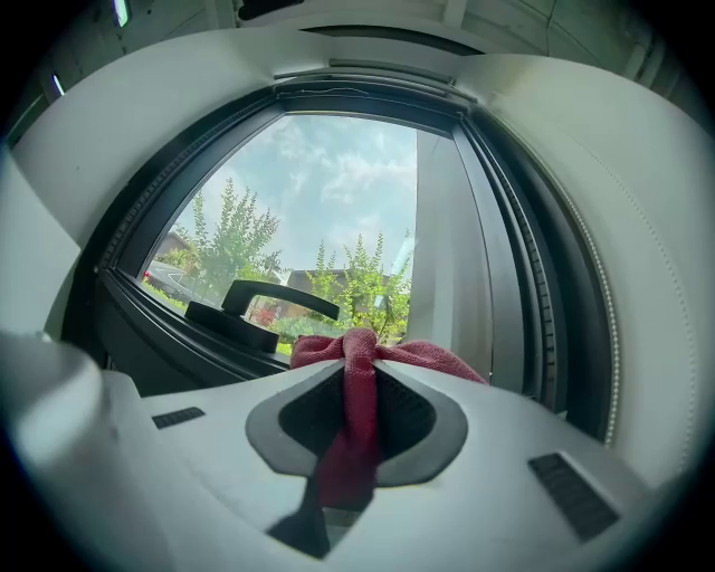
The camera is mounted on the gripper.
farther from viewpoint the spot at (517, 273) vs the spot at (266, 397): The spot at (517, 273).
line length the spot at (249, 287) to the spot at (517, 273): 32 cm.
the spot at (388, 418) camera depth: 8 cm.
